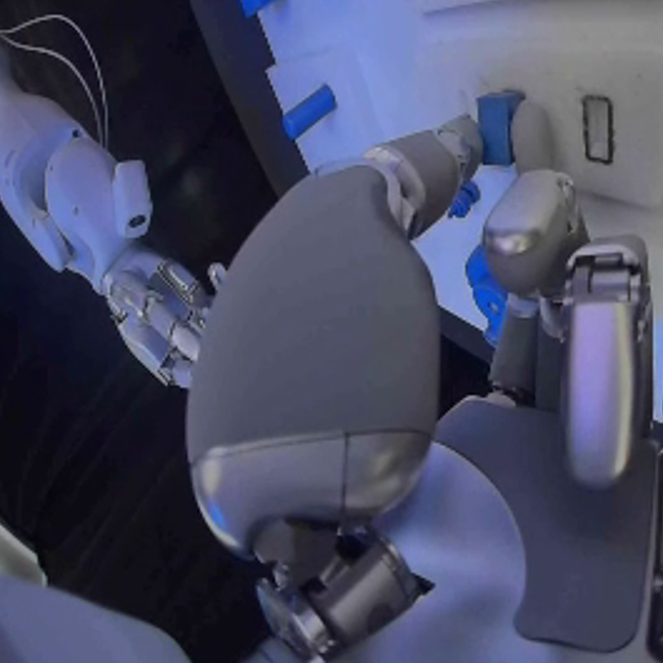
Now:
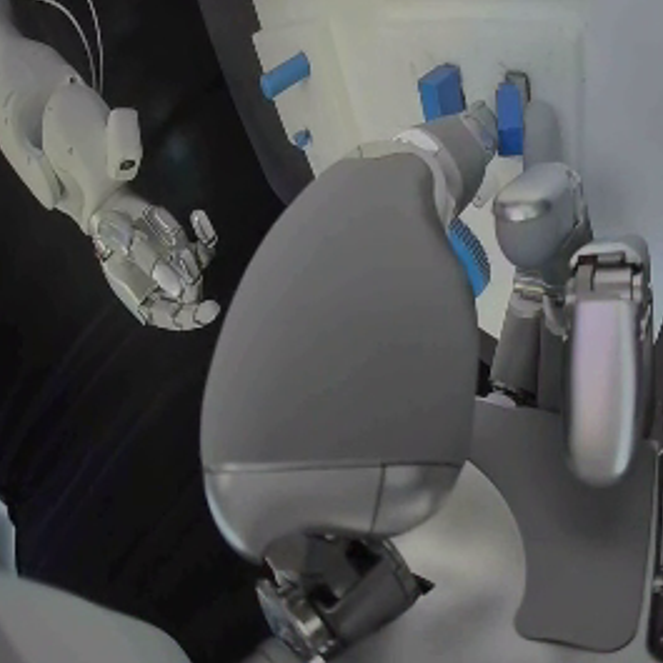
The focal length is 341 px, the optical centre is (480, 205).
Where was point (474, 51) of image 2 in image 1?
[542, 74]
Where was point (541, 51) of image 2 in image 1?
[628, 72]
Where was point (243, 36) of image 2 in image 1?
[257, 72]
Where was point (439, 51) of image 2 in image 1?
[497, 76]
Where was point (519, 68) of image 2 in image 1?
[599, 92]
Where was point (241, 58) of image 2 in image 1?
[255, 97]
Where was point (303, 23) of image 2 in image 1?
[326, 54]
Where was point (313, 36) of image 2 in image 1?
[339, 67]
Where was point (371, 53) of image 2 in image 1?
[409, 82]
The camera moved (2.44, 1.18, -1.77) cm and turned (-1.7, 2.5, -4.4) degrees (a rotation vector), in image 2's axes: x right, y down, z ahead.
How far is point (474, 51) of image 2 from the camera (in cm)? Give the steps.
In image 1: (542, 74)
Lens distortion: too large to triangulate
Estimated depth ≈ 14.2 cm
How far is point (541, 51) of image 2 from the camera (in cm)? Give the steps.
In image 1: (628, 72)
Lens distortion: too large to triangulate
Estimated depth ≈ 12.3 cm
